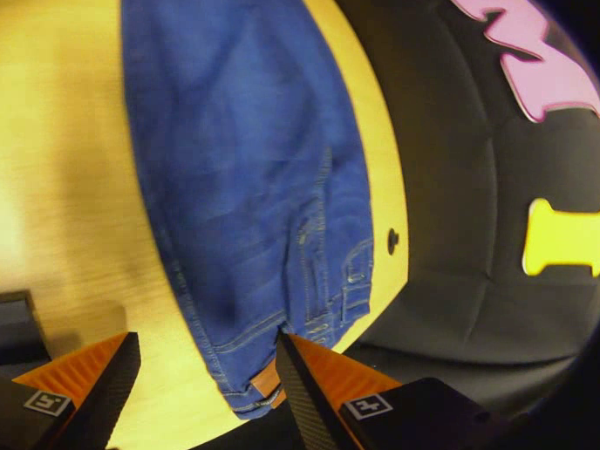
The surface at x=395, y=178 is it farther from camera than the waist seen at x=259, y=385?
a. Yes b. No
a.

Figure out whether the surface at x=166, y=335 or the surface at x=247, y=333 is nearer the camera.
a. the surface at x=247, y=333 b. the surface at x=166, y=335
b.

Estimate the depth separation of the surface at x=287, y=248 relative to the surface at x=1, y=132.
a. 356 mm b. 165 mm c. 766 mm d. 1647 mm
b.

